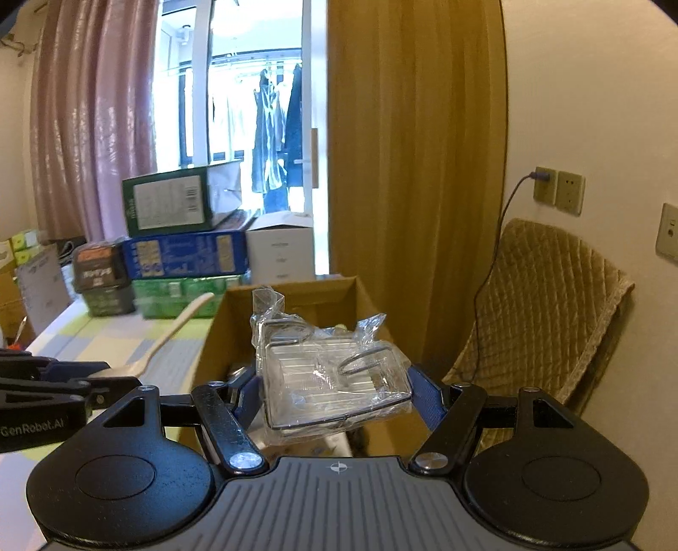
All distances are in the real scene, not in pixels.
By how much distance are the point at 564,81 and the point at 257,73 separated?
2.041 meters

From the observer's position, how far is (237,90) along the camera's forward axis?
179.6 cm

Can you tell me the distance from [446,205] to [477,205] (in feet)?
0.321

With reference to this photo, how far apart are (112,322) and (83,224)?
4.164ft

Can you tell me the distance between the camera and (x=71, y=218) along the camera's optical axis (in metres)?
1.389

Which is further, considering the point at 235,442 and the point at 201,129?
the point at 201,129

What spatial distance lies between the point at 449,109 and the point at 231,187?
1.886 feet

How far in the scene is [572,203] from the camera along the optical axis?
528mm

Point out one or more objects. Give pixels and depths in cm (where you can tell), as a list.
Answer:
- clear plastic-wrapped packet (330, 372)
- padded chair (547, 304): 57.2 cm
- spoon (185, 316)

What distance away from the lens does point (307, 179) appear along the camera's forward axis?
1598 millimetres

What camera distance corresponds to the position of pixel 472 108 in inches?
26.70

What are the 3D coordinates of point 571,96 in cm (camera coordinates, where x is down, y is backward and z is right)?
(-42.3, -44.2, 50.3)

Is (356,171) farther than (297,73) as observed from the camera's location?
No

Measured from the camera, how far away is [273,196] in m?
2.143

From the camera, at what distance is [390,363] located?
0.446ft

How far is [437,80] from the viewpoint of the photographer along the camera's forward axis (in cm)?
64.1

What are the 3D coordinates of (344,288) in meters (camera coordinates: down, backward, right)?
(-0.008, -0.500, 0.011)

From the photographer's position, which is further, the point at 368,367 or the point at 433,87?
the point at 433,87
